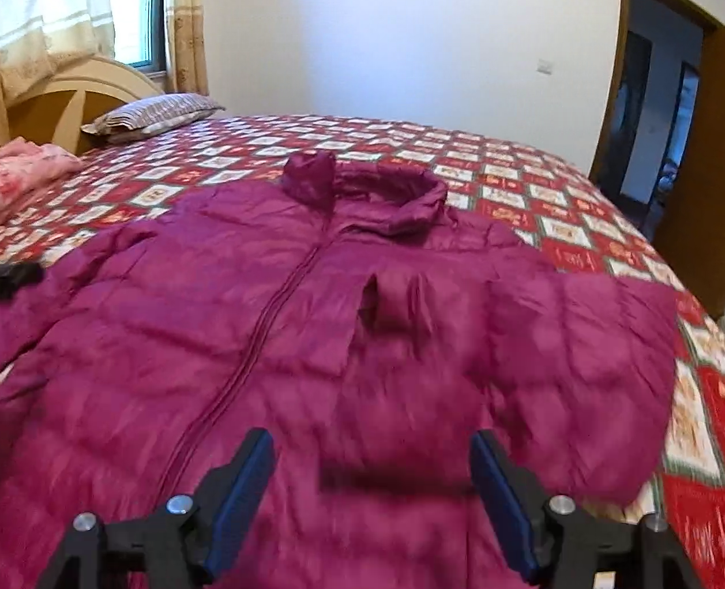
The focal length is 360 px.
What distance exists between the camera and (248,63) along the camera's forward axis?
1948 mm

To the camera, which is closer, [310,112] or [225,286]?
[225,286]

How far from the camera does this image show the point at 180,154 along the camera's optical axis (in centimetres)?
79.6

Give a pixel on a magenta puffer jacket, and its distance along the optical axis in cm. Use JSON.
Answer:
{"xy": [263, 366], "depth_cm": 20.8}

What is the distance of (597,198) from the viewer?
0.69 meters

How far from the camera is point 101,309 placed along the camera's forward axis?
9.16 inches

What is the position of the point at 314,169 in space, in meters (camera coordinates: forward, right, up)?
(0.396, -0.056, 0.148)

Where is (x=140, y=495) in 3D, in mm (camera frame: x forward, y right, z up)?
(127, -111, -93)

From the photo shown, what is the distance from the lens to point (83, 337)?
20.9 centimetres

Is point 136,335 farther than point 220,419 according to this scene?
Yes

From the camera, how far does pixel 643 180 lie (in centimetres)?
295.7

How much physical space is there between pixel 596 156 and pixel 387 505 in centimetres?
247.5

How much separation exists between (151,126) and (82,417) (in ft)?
4.70

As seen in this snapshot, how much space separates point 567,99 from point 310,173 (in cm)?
213.6

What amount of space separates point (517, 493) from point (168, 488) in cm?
15.2

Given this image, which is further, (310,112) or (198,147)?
(310,112)

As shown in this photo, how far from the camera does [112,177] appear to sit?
68.2cm

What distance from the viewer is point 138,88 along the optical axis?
131.2 centimetres
